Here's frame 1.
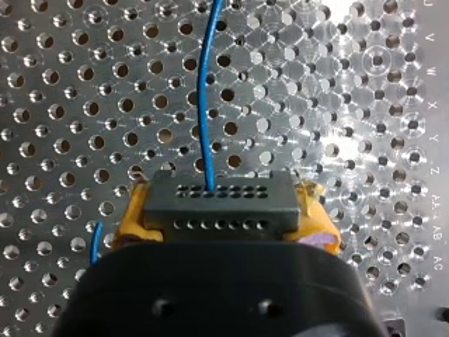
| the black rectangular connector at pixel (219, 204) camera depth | 11.6 centimeters |
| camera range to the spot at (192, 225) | 11.6 centimeters |
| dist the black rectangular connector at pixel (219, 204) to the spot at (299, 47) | 16.3 centimeters |
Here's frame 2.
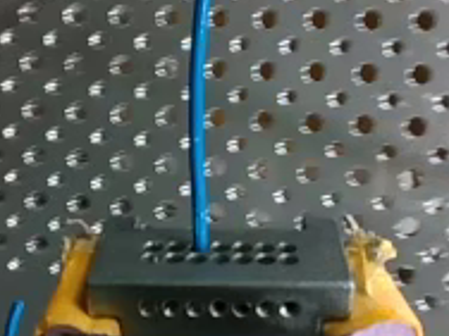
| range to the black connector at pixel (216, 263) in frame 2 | 11.9 centimeters |
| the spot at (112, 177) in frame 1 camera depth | 25.2 centimeters |
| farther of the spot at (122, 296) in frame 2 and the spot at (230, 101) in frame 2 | the spot at (230, 101) in frame 2 |
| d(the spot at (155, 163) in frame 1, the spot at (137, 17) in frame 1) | 8.5 centimeters |
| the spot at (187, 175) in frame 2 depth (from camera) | 30.1 centimeters |
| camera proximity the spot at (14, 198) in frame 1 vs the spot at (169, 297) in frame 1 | the spot at (169, 297) in frame 1 |
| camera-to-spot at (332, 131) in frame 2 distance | 28.8 centimeters |
